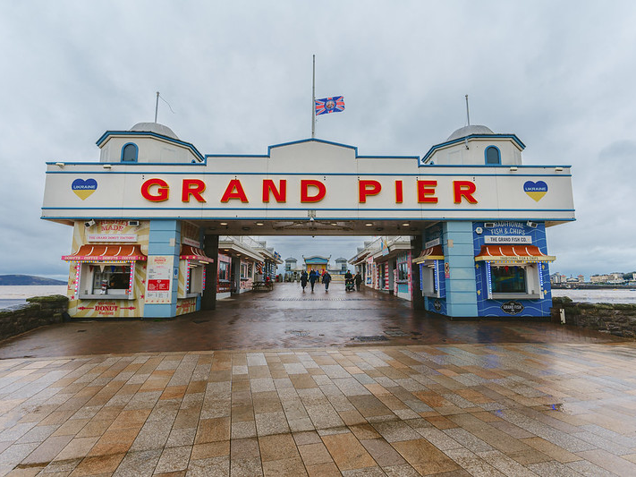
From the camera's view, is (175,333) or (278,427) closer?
(278,427)

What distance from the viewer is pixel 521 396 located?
423 cm

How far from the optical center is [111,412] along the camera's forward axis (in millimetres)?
3783

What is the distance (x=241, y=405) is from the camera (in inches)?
155

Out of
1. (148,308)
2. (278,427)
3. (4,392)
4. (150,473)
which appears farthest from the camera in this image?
(148,308)

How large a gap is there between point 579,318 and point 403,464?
1166 centimetres

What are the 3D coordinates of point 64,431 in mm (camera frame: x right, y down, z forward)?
(-2643, 2024, 3306)

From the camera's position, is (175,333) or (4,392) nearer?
(4,392)

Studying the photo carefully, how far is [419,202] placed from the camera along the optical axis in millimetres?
12158

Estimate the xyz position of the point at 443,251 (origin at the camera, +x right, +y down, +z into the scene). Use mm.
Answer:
(5135, 518, 12562)

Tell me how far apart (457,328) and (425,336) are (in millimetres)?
2084

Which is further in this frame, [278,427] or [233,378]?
[233,378]

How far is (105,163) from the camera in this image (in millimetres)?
12018

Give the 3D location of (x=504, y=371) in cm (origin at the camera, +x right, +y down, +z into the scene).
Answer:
(326, 233, 535)

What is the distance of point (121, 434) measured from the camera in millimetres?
3233

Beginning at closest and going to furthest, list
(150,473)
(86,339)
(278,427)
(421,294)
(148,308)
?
(150,473), (278,427), (86,339), (148,308), (421,294)

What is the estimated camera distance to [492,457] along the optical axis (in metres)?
2.74

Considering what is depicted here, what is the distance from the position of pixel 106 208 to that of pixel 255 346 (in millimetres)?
8794

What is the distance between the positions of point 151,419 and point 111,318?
10.1 meters

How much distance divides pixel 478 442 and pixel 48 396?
5.37 metres

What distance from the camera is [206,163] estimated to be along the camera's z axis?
12.2 m

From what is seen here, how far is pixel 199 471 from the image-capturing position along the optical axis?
2.58 m

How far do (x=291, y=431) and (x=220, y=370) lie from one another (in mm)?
2567
